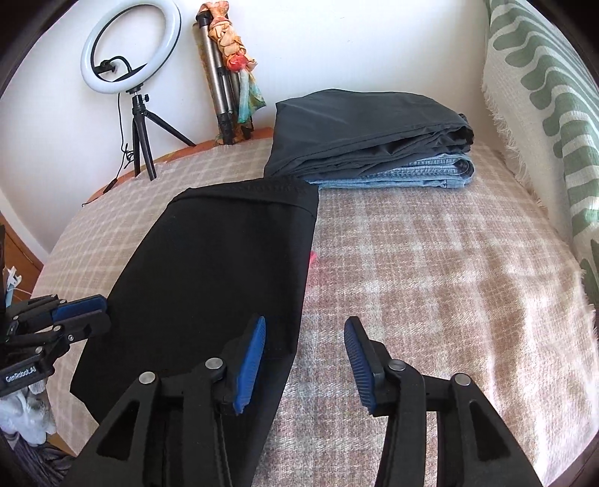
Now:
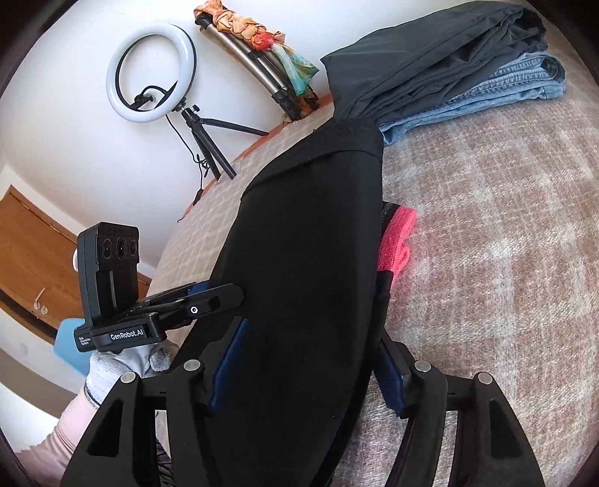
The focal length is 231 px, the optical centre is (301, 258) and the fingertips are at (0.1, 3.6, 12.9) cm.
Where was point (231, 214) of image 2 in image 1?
[147, 215]
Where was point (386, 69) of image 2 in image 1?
[326, 140]
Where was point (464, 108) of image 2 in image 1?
[372, 183]
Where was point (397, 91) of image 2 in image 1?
[327, 161]
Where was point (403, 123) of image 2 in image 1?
[321, 183]
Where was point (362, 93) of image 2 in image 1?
[302, 154]
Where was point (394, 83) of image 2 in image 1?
[328, 154]
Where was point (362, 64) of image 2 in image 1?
[307, 123]
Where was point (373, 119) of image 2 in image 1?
[300, 175]
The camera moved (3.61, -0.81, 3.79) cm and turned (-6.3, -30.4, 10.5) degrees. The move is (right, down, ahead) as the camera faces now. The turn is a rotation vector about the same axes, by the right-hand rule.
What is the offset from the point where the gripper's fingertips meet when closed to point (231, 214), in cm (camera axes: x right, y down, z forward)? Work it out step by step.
Same point in image 1: (147, 215)
Lens distortion: too large to triangulate
Estimated depth ≈ 34.1 cm
Right of the camera ≈ -10.9 cm
Down from the camera ≈ -6.8 cm
Offset = (right, down, depth) - fingertips = (-10.9, -6.8, 34.1) - (0.1, 3.6, 12.9) = (-11.0, -10.4, 21.2) cm
Between the fingers? no
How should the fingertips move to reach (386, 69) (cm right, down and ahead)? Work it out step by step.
Same point in image 1: (326, 140)
Lens distortion: too large to triangulate
Estimated depth ≈ 13.5 cm
Right of the camera ≈ 7.1 cm
Down from the camera ≈ -15.8 cm
Offset = (right, down, depth) - fingertips = (7.1, -15.8, 13.5) - (0.1, 3.6, 12.9) = (7.0, -19.4, 0.6) cm
Between the fingers? no
